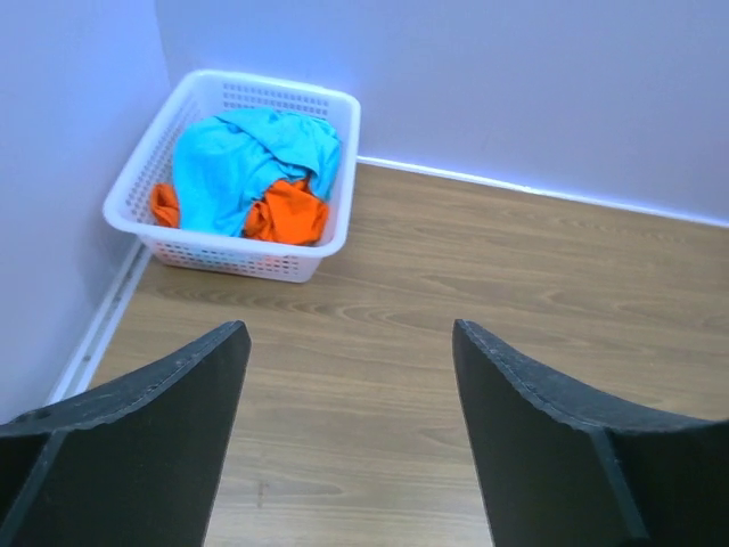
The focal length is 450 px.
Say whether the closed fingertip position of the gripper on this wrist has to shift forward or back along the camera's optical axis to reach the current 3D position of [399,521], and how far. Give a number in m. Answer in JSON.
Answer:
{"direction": "forward", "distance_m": 0.275}

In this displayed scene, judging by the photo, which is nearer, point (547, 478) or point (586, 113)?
point (547, 478)

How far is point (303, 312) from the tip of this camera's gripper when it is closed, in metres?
0.411

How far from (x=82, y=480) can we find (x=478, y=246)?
65.4 centimetres

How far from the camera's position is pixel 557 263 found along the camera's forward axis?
2.242ft

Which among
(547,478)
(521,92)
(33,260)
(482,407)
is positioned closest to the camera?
(547,478)

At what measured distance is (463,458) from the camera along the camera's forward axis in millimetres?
472

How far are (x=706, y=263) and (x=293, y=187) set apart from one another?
696mm

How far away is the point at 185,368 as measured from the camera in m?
0.101

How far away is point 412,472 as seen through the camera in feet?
1.494

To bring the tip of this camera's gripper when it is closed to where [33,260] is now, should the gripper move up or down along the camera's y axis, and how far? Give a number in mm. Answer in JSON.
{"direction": "up", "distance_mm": 35}

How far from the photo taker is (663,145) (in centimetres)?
71.4

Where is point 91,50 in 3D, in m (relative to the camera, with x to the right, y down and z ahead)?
(-0.300, -0.249, 0.479)

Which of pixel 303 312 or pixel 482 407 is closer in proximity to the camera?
pixel 482 407

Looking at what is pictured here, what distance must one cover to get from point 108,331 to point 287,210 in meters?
0.250

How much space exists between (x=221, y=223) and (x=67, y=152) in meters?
0.175

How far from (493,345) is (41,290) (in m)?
0.489

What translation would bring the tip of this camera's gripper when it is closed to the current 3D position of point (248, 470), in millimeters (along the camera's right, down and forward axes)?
(-110, 168, 281)

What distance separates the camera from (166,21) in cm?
62.9

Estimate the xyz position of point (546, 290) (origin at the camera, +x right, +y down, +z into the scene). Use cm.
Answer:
(25.9, 1.4, 64.5)

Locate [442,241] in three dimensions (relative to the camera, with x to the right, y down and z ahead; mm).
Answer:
(113, -59, 673)

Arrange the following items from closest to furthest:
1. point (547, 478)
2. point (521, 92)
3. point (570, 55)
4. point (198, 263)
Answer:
point (547, 478)
point (198, 263)
point (570, 55)
point (521, 92)

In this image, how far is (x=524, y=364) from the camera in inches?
4.00

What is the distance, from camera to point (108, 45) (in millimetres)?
510

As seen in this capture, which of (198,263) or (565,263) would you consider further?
(565,263)

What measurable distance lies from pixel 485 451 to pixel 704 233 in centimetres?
90.2

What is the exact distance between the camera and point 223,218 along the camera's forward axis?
0.561 metres
